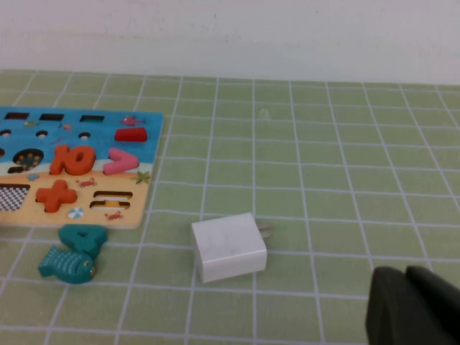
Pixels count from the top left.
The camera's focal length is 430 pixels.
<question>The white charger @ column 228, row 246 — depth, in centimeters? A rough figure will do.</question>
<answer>35</answer>
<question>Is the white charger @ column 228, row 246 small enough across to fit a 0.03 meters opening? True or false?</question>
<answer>false</answer>
